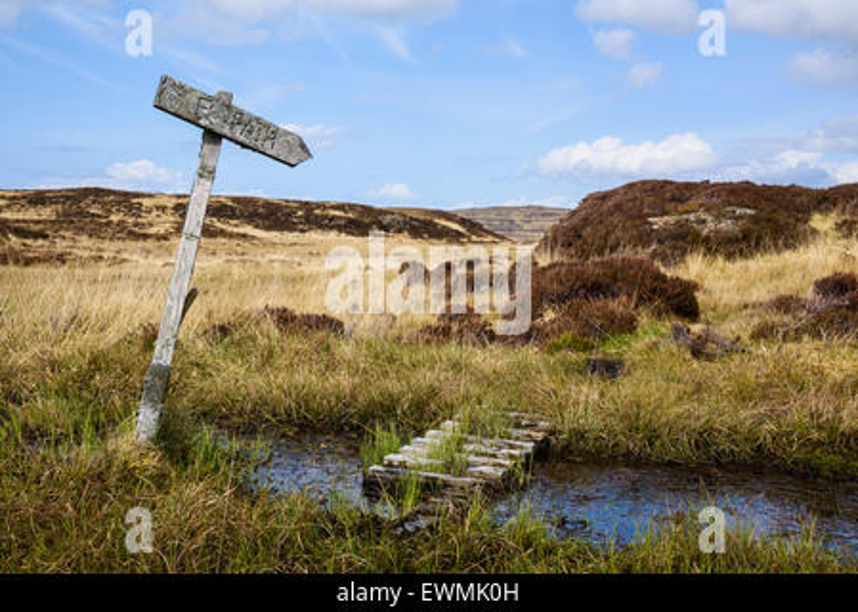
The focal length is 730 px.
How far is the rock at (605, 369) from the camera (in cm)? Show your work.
Endpoints: (586, 365), (623, 368)
Real span: about 39.1 cm
Span in the image = sqrt((623 - 586)^2 + (368 - 365)^2) = 37 px
Distance from the camera = focal length * real span / span in the image = 730 * 39.1 / 37 = 771.4 cm
